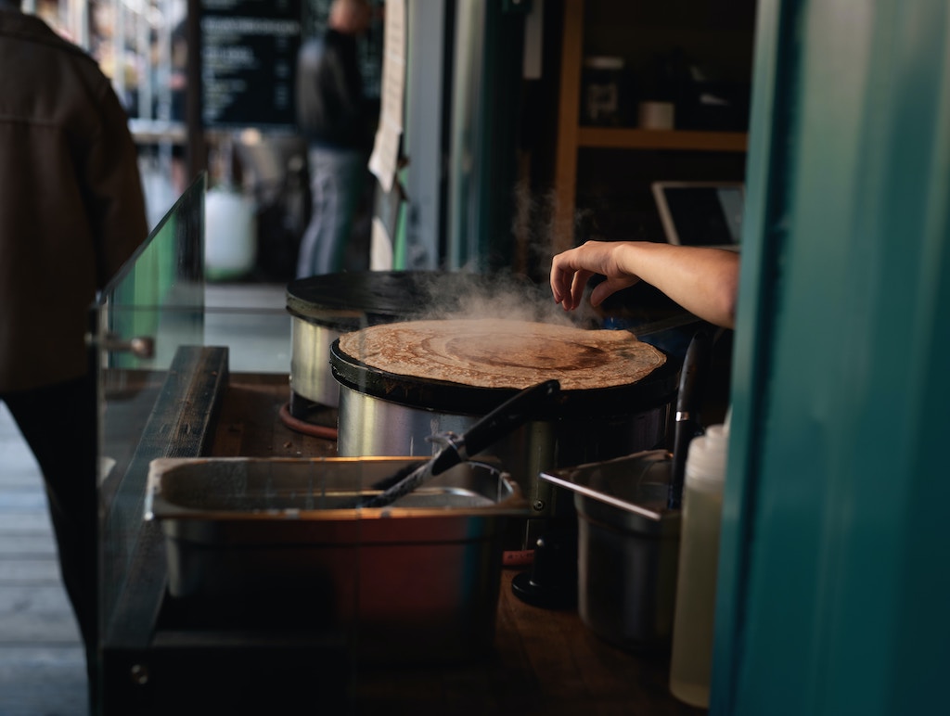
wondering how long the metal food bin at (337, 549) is 0.32 m
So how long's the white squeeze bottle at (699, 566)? 0.25 m
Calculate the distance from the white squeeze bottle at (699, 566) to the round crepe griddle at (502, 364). 0.52 m
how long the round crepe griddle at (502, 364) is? 0.40 m
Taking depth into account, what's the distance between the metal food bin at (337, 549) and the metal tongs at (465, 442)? 0.18 m
